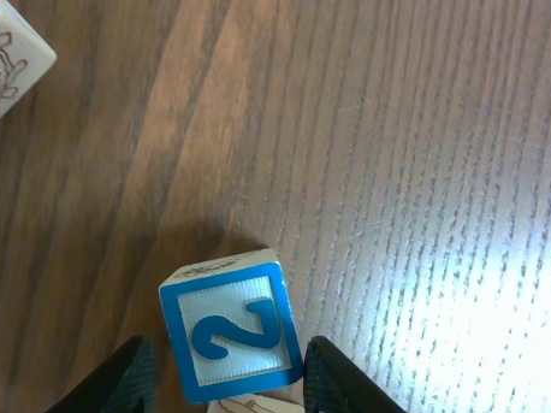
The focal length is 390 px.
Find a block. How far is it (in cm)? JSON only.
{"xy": [224, 295], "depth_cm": 9.1}
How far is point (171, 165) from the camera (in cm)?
12.2
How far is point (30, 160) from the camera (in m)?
0.124
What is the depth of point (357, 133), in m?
0.119
